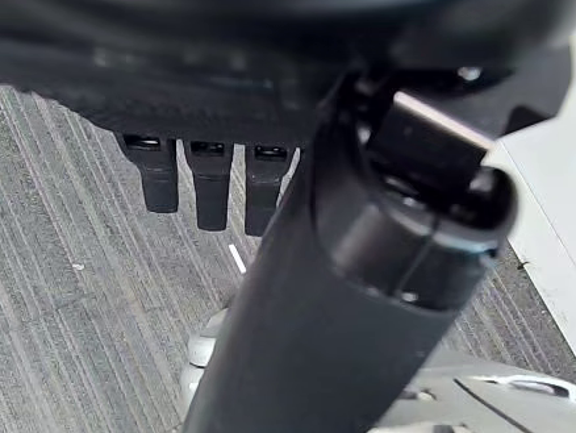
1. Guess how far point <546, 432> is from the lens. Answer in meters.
~0.069 m.
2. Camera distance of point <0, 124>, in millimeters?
~628 mm.
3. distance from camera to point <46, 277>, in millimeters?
~588 mm.
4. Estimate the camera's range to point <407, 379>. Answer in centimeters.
~6.0 cm.
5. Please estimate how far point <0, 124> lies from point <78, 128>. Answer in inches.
~4.8 in.
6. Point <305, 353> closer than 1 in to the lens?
No.
